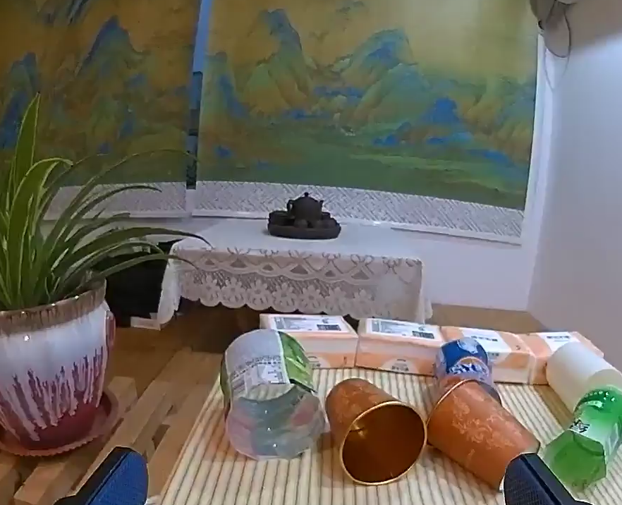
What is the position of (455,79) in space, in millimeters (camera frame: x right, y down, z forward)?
(622, -786, 1740)

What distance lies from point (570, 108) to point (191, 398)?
1.86 meters

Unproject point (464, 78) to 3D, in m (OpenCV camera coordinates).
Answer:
(0.661, -0.794, 1.737)

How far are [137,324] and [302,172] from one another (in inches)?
36.52

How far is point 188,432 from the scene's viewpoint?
40.1 cm

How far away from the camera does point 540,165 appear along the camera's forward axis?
5.878 ft

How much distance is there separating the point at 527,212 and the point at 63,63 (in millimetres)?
2339

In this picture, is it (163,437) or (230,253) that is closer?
(163,437)

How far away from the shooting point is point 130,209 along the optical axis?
6.176ft

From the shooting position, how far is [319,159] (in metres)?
1.85

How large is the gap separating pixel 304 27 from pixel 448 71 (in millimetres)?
650

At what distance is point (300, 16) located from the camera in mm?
1712

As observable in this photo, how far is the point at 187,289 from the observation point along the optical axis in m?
1.23

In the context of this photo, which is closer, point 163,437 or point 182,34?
point 163,437

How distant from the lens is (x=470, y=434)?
0.31 meters

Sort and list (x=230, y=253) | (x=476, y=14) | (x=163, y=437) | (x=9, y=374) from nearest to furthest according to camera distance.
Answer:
(x=9, y=374) < (x=163, y=437) < (x=230, y=253) < (x=476, y=14)

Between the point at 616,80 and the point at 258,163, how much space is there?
4.927 feet

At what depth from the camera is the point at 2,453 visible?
0.31m

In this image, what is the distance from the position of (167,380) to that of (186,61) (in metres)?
1.39

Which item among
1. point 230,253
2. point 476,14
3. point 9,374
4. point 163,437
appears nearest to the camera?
point 9,374

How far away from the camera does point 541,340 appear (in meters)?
0.53

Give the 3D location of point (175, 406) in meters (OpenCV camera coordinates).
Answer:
(-0.160, 0.176, 0.468)

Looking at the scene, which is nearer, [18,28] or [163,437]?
[163,437]
